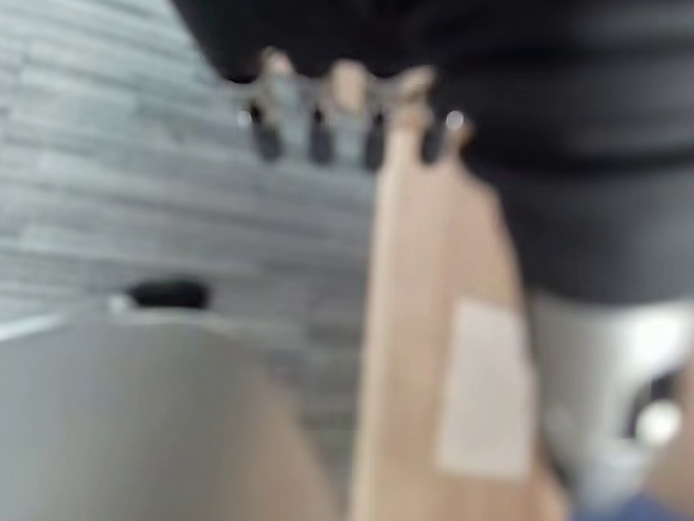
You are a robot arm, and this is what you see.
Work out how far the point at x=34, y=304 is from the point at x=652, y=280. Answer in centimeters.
63.5 centimeters
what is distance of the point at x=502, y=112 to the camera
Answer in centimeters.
8.1 centimeters
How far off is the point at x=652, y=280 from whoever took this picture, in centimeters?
8.9 centimeters
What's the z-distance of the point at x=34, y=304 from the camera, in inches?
19.7 inches
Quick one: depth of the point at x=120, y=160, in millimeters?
547 millimeters
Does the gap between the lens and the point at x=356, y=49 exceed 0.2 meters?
no
